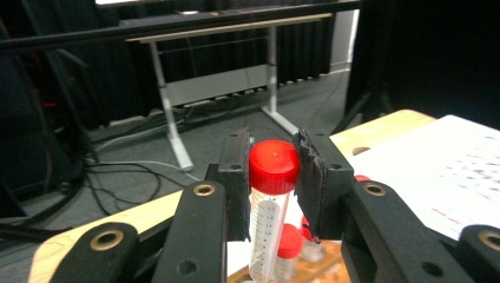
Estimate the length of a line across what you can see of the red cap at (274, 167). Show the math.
Real size ≈ 2.1 cm
Edges: (274, 140), (274, 193)
Apparent size = 193 - 140 = 53 px
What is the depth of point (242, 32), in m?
1.957
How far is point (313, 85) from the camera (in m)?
2.479
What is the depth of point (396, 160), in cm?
44.4
